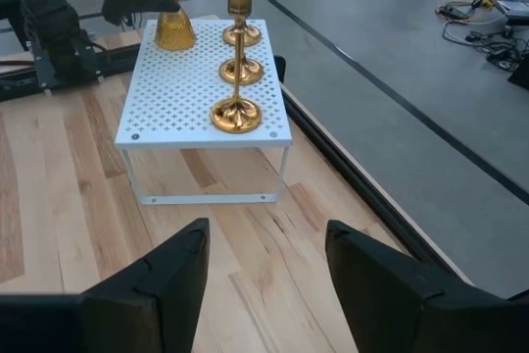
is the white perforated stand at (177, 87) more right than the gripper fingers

No.

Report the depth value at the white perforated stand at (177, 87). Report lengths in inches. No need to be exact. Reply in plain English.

Close to 18 inches.

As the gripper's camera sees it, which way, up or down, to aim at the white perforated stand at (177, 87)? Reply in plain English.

Head up to aim at the white perforated stand at (177, 87).

